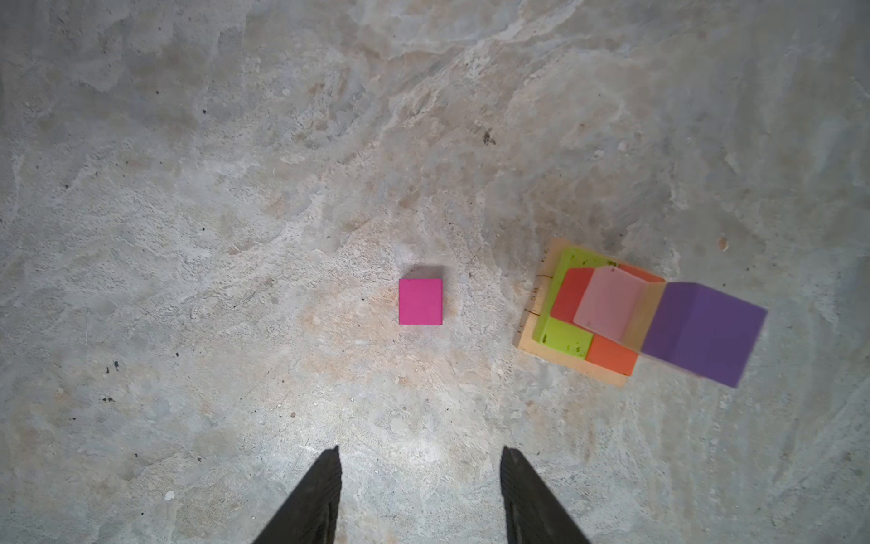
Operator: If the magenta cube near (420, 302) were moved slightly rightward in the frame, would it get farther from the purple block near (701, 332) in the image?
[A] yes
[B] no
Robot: [B]
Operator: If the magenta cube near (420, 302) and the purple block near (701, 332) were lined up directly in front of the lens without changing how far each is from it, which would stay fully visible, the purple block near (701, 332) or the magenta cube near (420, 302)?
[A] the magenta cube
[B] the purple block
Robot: [B]
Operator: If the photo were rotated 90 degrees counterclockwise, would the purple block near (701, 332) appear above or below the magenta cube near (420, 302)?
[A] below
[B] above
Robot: [B]
